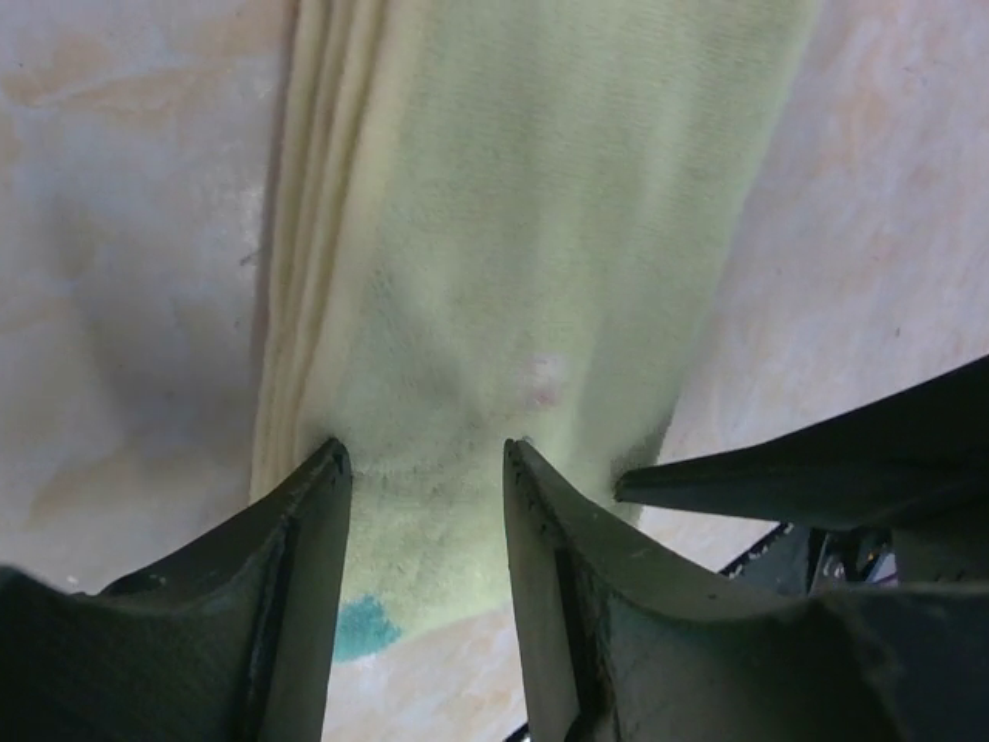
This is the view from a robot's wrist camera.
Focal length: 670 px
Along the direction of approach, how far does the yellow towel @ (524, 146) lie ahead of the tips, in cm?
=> 4.7 centimetres.
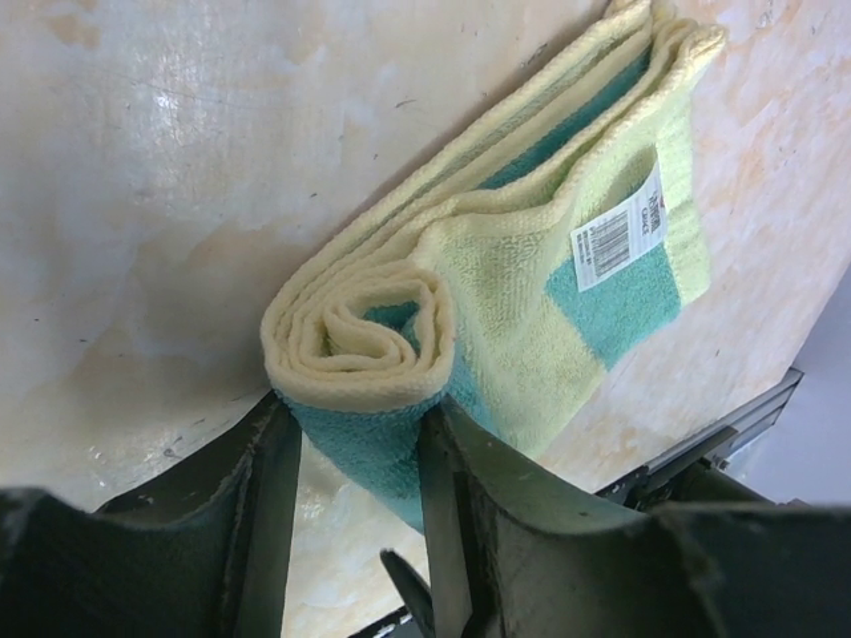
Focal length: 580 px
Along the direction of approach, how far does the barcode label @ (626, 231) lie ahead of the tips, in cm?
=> 5.7 centimetres.
